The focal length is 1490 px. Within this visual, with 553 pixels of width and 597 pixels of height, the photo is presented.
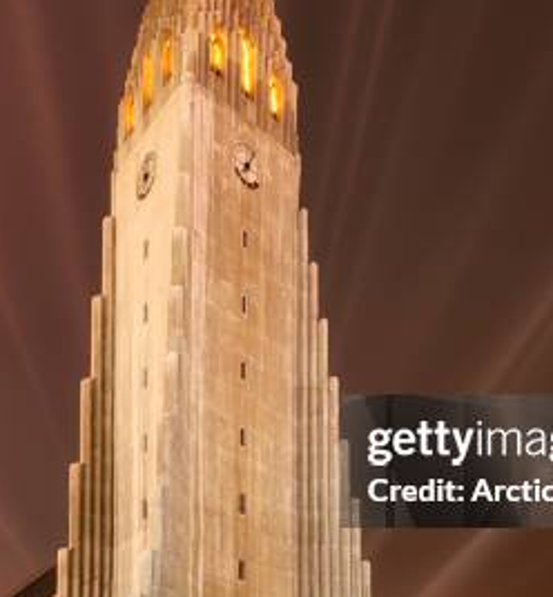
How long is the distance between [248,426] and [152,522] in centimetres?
682

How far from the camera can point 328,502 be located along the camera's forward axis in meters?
61.3

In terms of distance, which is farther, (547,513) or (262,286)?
(262,286)

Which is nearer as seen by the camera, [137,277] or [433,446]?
[433,446]

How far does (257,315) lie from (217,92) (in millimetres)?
9634

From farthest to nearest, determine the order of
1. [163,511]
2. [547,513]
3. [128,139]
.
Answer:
[128,139]
[163,511]
[547,513]

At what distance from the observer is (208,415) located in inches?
2271

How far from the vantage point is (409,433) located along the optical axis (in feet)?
151

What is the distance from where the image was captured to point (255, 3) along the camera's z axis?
67415mm

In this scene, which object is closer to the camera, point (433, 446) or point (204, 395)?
point (433, 446)

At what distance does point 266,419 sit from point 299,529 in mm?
4588

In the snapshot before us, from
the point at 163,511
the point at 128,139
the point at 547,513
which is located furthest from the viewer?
the point at 128,139

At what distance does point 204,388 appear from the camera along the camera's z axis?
57783 millimetres

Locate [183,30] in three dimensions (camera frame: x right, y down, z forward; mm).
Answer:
(-3919, -11373, 62825)

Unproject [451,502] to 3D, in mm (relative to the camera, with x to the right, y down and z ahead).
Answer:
(5046, 5874, 43420)

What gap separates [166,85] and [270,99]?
17.5 ft

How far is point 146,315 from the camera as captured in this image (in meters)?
59.9

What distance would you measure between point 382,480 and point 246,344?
15403 millimetres

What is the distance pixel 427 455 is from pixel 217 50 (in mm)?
25548

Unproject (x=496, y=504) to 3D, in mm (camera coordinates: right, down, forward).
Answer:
(6181, 5796, 42391)

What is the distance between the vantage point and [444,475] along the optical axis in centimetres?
4405

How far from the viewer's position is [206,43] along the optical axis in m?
62.9

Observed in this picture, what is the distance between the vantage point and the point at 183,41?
62.5m
